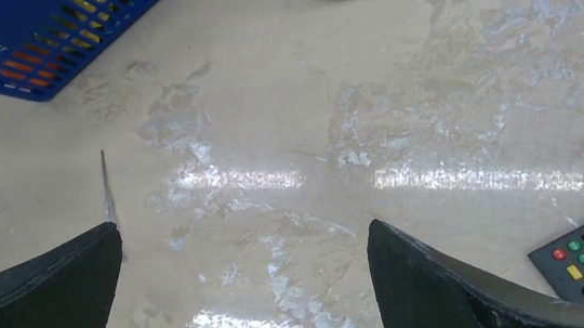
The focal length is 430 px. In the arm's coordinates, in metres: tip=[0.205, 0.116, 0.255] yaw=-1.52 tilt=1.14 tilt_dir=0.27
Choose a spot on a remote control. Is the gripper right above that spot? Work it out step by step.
Remote control: at (558, 260)
Spot straight below the gripper: (370, 255)
Error right in the image: about 0.132 m
Error up in the image: about -0.007 m
Image right, in the arm's axes = (cos(yaw), sin(yaw)) = (cos(-1.52), sin(-1.52)) = (0.051, -0.999)
Image up, in the arm's axes = (-sin(yaw), cos(yaw)) = (0.999, 0.051)
Move = error right * image right + error up * image up = 0.132 * (0.051, -0.999) + (-0.007) * (0.999, 0.051) = (0.000, -0.132) m
Target = tip + move = (0.205, 0.116) + (0.000, -0.132) = (0.205, -0.016) m
Distance to move = sqrt(0.000^2 + (-0.132)^2) = 0.132 m
Lined up (within 0.02 m)? 0.132 >= 0.02, so no
